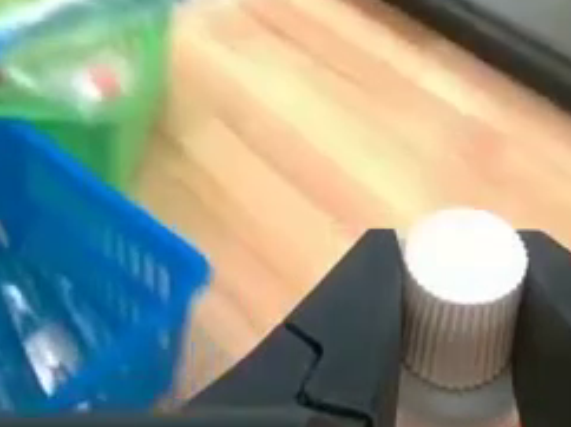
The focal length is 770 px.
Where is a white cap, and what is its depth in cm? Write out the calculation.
Pixel: (463, 246)
Opposite edges: (466, 208), (466, 388)
Size in pixels = 388 − 208 = 180 px
Physical size ≈ 2.2 cm
Distance = focal length × physical size / size in pixels = 770 × 2.2 / 180 = 9.4 cm
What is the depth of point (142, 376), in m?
0.228
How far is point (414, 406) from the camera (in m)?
0.095
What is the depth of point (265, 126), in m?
0.356
